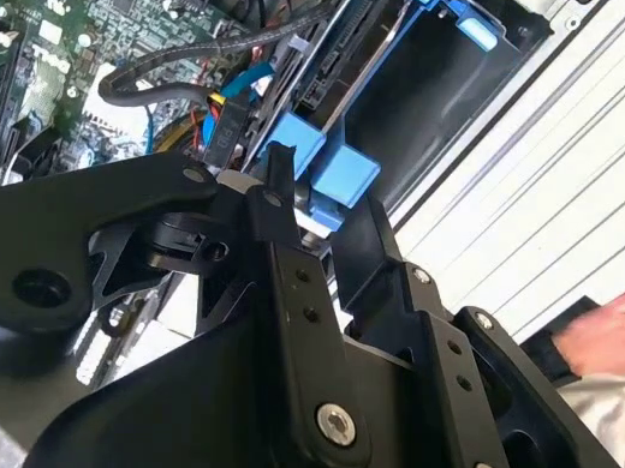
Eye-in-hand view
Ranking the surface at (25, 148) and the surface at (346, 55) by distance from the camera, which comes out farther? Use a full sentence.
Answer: Seen from the camera, of the surface at (25, 148) and the surface at (346, 55) the further one is the surface at (25, 148).
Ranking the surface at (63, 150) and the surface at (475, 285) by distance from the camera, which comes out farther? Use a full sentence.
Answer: Seen from the camera, of the surface at (63, 150) and the surface at (475, 285) the further one is the surface at (475, 285).
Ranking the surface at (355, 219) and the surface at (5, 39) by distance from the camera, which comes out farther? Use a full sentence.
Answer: Seen from the camera, of the surface at (355, 219) and the surface at (5, 39) the further one is the surface at (5, 39).
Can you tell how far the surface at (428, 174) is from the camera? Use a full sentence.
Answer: The distance between the lens and the surface at (428, 174) is 20.8 centimeters.
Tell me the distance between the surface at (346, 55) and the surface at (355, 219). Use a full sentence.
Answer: The actual distance between the surface at (346, 55) and the surface at (355, 219) is close to 7.7 centimeters.
